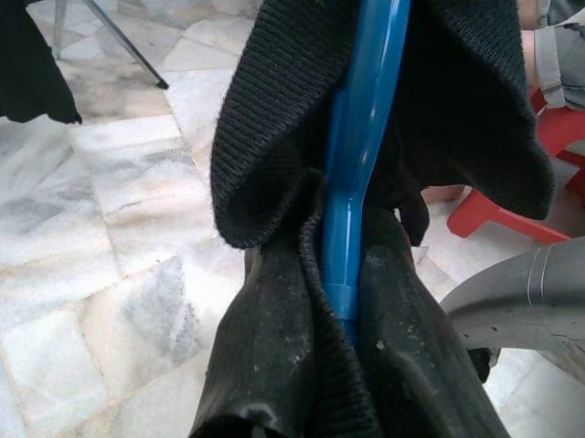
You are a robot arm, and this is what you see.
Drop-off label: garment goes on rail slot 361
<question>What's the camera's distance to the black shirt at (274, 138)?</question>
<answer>The camera sees the black shirt at (274, 138) at a depth of 6.6 centimetres.</answer>
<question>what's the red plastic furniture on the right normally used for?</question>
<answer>Sitting on</answer>
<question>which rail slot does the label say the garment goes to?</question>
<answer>The label says rail slot 361.</answer>
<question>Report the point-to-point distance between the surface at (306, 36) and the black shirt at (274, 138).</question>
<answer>A string stretched from the surface at (306, 36) to the black shirt at (274, 138) would measure 2.1 centimetres.</answer>
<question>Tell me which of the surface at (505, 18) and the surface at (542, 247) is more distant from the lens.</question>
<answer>Ranking the surface at (505, 18) and the surface at (542, 247) by depth, the farther comes out as the surface at (542, 247).</answer>
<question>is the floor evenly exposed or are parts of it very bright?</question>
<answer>Parts of the floor are very bright, close to washed out.</answer>
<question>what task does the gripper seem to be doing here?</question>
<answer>Handling a black garment with a blue hanger-like piece</answer>
